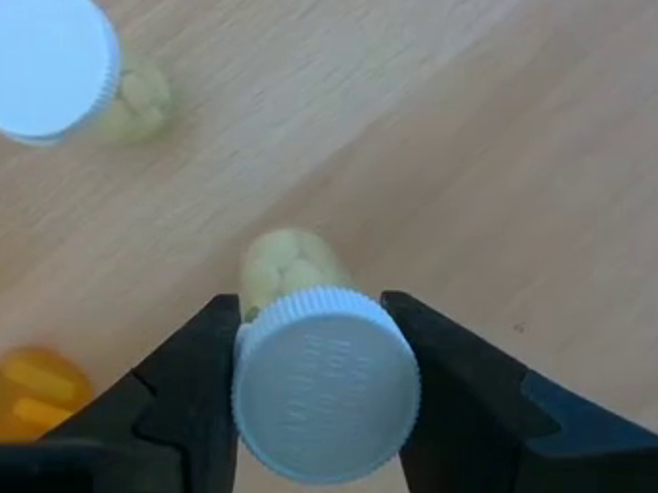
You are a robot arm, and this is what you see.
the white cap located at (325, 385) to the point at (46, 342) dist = 10.9 cm
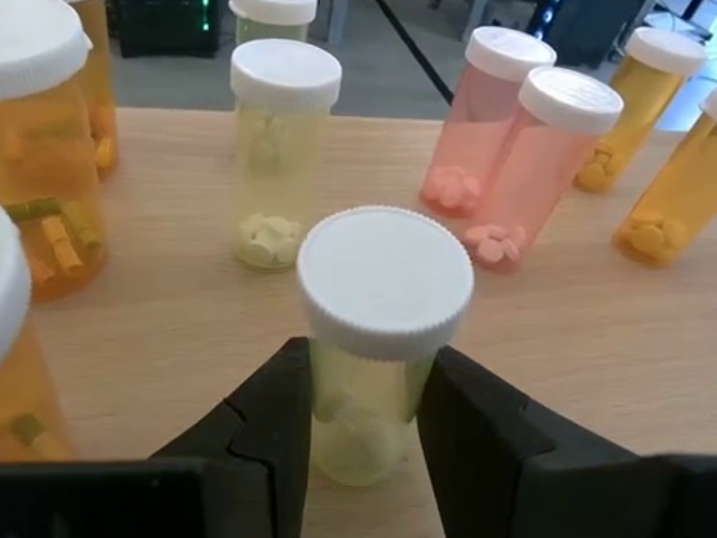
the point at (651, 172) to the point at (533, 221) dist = 10.0 cm
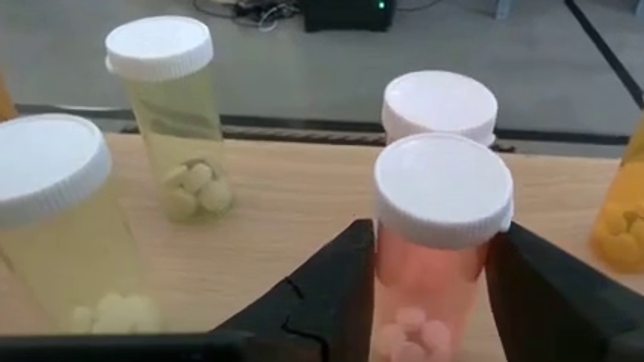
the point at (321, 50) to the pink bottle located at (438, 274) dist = 232.2 cm
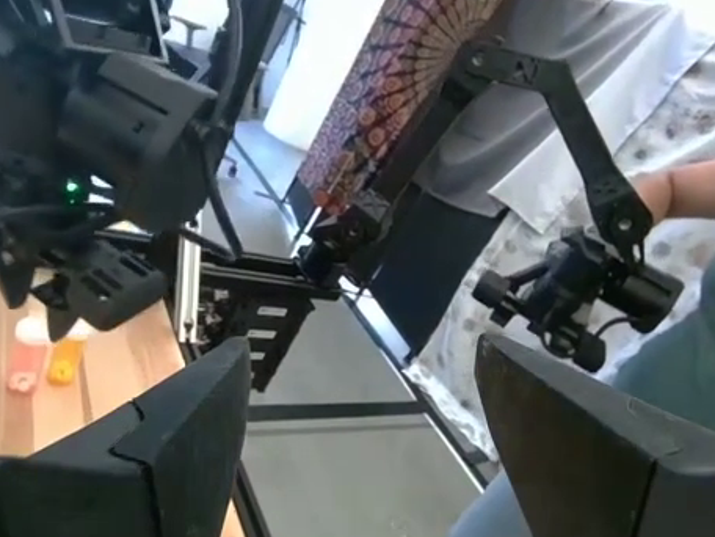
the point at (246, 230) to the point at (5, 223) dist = 255.3 cm
